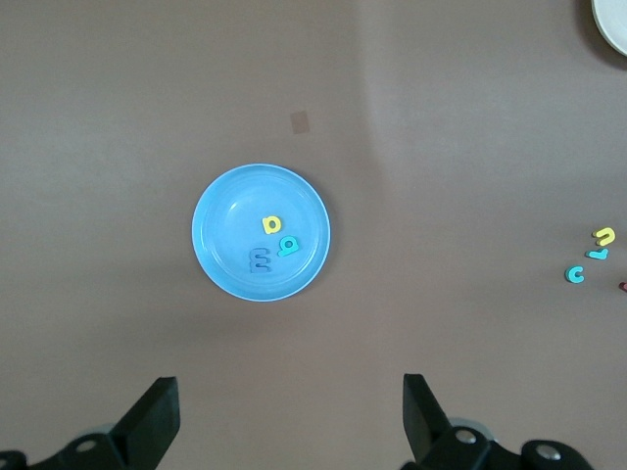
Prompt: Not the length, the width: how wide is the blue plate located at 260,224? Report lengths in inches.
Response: 7.7 inches

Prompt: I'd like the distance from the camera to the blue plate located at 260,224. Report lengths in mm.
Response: 559 millimetres

